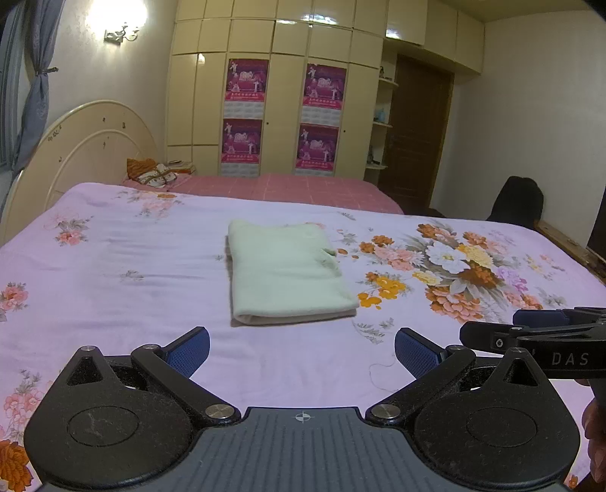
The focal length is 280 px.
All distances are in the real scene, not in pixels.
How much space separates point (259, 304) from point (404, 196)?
338.2 cm

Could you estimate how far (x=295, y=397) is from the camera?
11.27 inches

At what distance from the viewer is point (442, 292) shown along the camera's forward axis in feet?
1.656

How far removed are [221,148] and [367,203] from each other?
4.996 ft

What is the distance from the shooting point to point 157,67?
1724mm

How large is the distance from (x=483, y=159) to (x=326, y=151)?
172.3 centimetres

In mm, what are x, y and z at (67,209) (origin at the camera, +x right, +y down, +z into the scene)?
(-601, -139, 533)

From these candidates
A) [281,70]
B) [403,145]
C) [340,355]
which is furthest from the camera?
[403,145]

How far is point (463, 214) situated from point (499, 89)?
1.542 meters

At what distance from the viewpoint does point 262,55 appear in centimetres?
201.8

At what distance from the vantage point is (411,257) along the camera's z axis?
62.2 cm

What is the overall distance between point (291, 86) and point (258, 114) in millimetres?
402

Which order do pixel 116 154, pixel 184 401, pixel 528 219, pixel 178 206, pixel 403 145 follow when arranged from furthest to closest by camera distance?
pixel 403 145 → pixel 528 219 → pixel 116 154 → pixel 178 206 → pixel 184 401

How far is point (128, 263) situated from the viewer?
452 millimetres

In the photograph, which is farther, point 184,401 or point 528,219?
point 528,219

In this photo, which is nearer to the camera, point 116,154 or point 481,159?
point 116,154

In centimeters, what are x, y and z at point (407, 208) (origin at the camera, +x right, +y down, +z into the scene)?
(129.9, -68.1, 332.1)

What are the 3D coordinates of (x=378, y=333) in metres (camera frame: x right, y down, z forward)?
(0.109, 0.100, 0.391)

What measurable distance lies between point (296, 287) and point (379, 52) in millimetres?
2730

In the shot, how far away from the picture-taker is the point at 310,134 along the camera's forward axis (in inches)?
98.40

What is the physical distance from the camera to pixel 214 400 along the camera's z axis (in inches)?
2.65

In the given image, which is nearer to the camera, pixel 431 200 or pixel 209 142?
pixel 209 142

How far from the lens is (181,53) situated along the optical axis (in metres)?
1.877
